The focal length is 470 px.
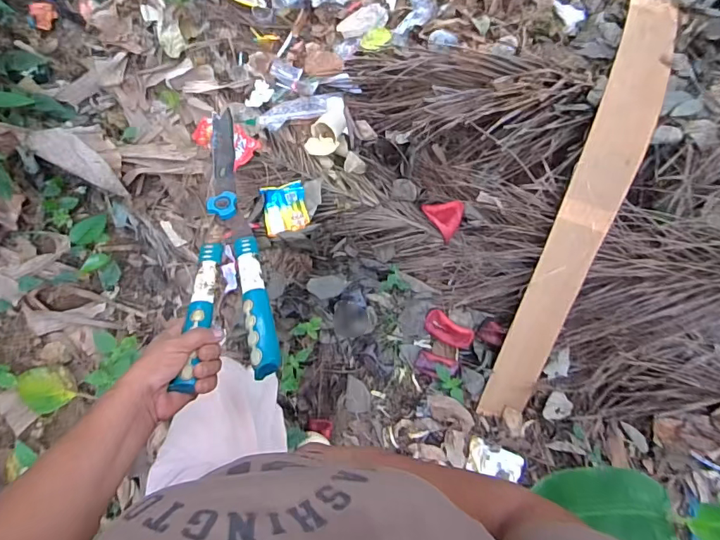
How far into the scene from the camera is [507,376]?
4.488 ft

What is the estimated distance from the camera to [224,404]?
684mm

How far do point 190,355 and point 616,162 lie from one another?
118.2 cm

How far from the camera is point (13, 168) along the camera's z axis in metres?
1.208

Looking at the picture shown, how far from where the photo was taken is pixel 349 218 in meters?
1.396

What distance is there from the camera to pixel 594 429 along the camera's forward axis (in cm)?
141.5

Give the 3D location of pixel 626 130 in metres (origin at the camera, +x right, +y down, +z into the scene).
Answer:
(0.682, -0.362, 1.242)

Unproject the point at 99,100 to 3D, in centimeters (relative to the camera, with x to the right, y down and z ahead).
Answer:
(-81.7, -52.9, 139.0)

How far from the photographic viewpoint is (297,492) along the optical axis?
310 millimetres

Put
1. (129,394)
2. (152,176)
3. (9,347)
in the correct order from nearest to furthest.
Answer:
1. (129,394)
2. (9,347)
3. (152,176)

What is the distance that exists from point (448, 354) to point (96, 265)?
3.310 feet

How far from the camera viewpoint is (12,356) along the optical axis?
1.165m

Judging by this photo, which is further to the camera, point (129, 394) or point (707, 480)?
point (707, 480)

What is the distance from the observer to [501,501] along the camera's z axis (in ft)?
1.355

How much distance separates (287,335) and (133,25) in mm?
1142

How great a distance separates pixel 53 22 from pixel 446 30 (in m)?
1.262

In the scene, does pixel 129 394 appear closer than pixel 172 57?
Yes

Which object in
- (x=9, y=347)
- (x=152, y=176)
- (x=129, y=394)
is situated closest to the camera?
(x=129, y=394)

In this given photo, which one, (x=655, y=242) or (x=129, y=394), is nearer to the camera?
(x=129, y=394)

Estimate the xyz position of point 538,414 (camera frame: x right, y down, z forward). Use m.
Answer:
(0.500, 0.405, 1.385)

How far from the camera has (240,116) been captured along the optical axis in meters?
1.456

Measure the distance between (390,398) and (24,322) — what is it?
1.021 meters

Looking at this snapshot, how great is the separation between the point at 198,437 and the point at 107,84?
126.8cm
